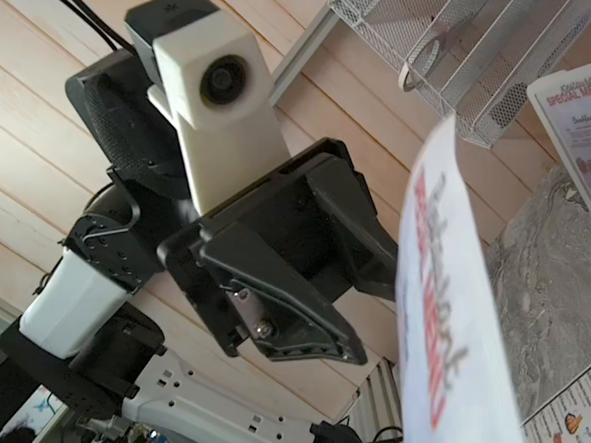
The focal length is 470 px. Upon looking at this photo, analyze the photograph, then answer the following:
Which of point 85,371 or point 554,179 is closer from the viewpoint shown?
point 85,371

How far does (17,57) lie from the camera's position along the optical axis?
0.813 metres

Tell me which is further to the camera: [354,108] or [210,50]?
[354,108]

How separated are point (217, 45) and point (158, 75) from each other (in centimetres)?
3.0

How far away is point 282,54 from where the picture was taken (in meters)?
0.783

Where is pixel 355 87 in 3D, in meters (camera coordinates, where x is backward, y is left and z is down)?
(-0.787, -0.104, -0.210)

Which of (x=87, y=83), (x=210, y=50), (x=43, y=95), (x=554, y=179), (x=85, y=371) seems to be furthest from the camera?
(x=43, y=95)

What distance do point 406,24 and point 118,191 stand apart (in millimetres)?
586

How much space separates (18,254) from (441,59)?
725 mm

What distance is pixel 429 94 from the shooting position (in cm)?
70.2

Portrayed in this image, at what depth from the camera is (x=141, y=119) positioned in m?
0.280

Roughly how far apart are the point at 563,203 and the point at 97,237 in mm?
598

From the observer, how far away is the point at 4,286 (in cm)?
88.9

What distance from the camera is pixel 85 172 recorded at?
84.1cm

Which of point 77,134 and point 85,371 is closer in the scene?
point 85,371

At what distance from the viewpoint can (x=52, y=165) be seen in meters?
0.843

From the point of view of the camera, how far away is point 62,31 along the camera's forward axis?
0.800 m

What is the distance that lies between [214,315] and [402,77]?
542 mm

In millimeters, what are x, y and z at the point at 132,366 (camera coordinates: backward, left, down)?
(-526, 152, 134)

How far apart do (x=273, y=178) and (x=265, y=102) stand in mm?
34

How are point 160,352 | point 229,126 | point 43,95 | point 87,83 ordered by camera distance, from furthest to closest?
point 43,95
point 160,352
point 87,83
point 229,126

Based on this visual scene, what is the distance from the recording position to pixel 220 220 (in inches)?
8.26

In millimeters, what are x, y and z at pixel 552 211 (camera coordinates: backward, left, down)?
(-649, -392, -15)
